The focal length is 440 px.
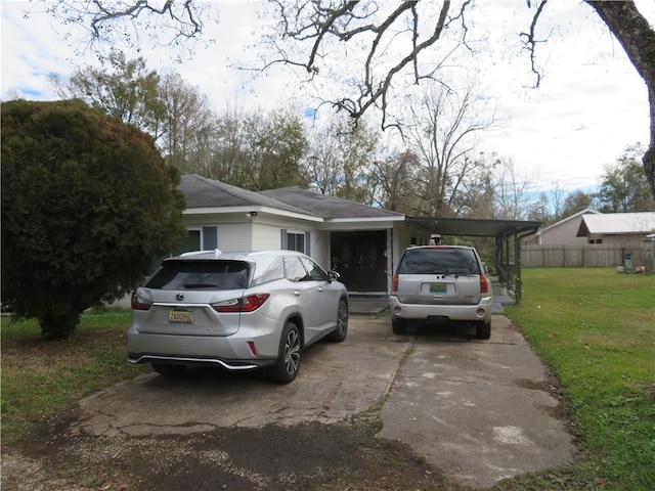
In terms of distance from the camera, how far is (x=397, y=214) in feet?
44.1

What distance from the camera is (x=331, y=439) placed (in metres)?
3.86

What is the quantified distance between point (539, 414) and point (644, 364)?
2.65m

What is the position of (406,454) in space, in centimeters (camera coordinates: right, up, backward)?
(64, -169, -357)

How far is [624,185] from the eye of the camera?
5534 cm

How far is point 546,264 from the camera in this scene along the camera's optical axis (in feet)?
117

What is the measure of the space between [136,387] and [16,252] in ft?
8.35

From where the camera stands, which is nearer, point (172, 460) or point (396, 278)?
point (172, 460)

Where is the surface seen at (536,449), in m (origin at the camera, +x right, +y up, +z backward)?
(1.73, -1.69, -3.67)

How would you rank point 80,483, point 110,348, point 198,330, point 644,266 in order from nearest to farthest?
point 80,483 → point 198,330 → point 110,348 → point 644,266

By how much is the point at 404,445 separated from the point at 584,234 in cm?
4584

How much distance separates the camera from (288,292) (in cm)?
551

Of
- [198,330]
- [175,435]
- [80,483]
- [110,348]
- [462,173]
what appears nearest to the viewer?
[80,483]

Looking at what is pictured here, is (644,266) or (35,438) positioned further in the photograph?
(644,266)

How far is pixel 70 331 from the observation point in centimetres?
714

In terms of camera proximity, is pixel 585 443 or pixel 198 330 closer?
pixel 585 443

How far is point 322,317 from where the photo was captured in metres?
6.68

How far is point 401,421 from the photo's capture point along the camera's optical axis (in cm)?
422

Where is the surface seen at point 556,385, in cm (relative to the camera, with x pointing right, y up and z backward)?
(276, -168, -534)

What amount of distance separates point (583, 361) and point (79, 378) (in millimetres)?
6684

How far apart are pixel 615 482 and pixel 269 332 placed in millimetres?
3261

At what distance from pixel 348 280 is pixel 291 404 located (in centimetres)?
1122

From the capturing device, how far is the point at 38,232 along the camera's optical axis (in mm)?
5891
